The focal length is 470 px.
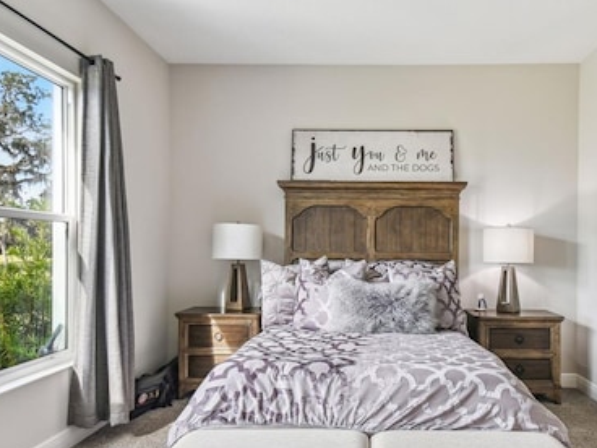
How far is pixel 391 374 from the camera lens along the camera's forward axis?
2070 millimetres

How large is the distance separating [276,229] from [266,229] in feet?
0.28

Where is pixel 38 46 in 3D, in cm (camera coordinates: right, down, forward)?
(-135, -92, 285)

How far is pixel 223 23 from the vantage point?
3.61 m

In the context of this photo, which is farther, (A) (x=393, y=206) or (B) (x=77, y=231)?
(A) (x=393, y=206)

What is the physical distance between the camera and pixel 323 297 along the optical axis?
125 inches

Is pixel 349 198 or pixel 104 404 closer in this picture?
pixel 104 404

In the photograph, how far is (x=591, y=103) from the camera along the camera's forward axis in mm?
3642

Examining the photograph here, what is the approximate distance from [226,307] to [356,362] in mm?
1847

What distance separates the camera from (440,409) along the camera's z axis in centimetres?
193

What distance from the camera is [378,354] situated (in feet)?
7.68

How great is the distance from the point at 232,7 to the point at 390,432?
284cm

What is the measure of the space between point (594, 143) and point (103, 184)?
358cm

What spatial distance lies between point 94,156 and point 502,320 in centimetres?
297

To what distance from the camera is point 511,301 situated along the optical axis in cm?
357

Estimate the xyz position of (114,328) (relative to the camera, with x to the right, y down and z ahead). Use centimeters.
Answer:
(-110, 65, 303)

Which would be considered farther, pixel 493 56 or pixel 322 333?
pixel 493 56

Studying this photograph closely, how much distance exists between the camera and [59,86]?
3.20m

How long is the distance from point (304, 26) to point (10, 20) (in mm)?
1756

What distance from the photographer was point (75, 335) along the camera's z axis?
9.97 ft

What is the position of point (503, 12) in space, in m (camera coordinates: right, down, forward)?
(1.39, -1.41, 3.15)
